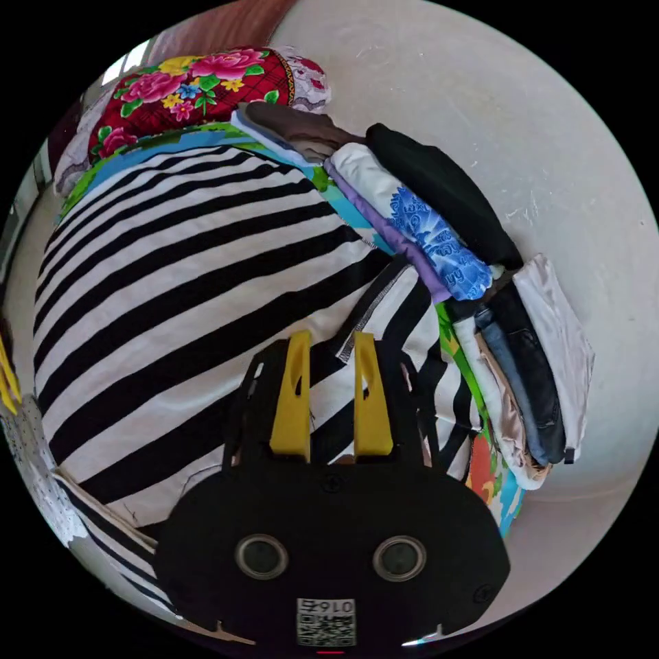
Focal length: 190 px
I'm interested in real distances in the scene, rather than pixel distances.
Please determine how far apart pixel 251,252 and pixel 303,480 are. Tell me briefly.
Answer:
Around 30.7 centimeters.
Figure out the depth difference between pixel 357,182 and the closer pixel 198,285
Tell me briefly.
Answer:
Roughly 12.6 centimeters.
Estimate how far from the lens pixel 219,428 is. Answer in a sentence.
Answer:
I'd estimate 17.9 centimeters.
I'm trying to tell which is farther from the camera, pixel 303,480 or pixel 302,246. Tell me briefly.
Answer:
Pixel 302,246, I'd say.
